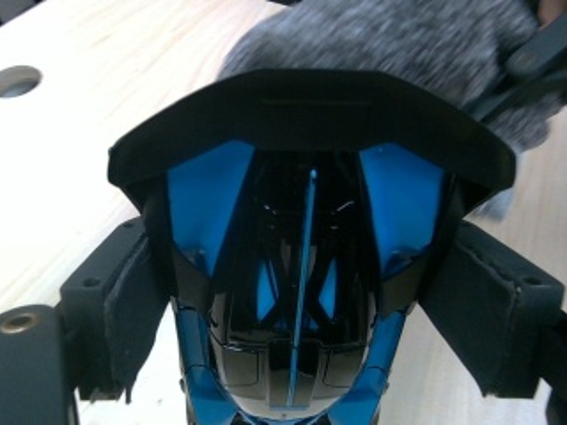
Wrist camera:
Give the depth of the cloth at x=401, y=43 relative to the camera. ~11.9 cm.
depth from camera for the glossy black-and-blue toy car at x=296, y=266 ~7.7 cm.
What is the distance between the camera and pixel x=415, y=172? ~7.3 cm.
